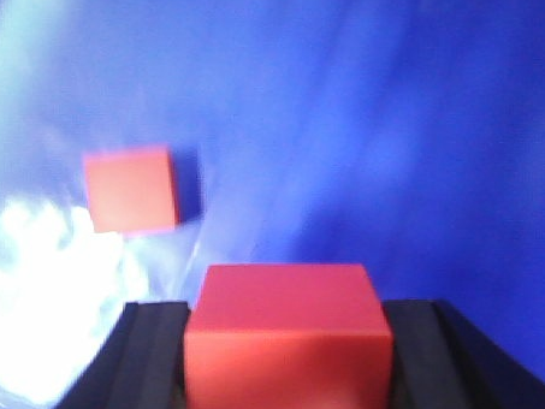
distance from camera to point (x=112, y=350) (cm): 9.5
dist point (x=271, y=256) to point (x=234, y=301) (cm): 19.9
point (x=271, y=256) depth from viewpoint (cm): 30.5
